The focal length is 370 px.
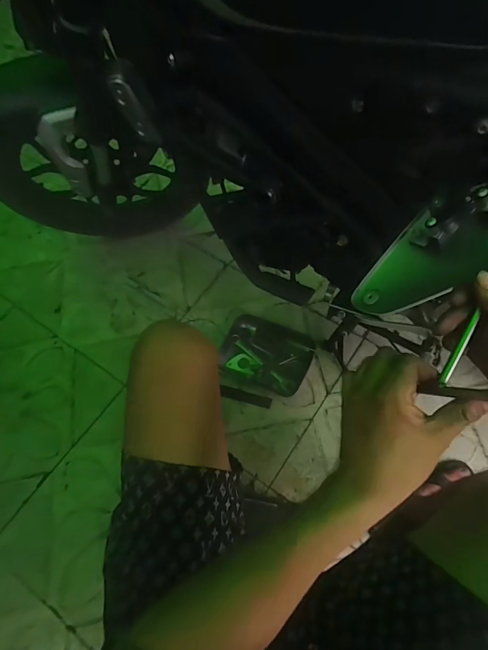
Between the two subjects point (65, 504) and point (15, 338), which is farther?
point (15, 338)

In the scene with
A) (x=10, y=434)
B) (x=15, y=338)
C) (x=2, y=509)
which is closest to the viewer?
(x=2, y=509)

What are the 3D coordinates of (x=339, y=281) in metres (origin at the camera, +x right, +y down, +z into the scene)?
(0.193, -0.083, 0.726)

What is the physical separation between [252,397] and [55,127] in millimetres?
756

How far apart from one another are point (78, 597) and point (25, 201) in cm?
107.3

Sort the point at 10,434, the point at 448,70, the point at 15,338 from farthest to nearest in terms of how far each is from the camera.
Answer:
the point at 15,338 > the point at 10,434 > the point at 448,70

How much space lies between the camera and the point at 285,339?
1078 mm

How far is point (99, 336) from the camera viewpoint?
3.872 feet

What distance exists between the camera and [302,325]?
1117 mm

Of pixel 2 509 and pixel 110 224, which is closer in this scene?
pixel 2 509

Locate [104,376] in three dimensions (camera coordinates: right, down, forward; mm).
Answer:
(-424, 165, 1137)

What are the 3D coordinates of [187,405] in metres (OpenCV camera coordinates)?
(-0.071, 0.104, 0.460)

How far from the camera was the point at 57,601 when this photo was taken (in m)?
0.830

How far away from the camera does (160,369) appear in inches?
18.33

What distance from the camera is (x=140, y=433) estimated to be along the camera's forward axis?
0.445m

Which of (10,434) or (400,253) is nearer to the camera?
(400,253)

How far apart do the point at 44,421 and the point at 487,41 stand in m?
1.182

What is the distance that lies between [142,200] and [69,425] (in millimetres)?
759

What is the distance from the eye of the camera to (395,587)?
1.339ft

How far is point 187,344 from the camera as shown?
49.3 cm

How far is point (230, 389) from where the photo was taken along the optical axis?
1.042 meters

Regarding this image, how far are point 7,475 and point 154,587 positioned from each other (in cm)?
74.9

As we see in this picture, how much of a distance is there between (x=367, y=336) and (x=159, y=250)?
768 mm
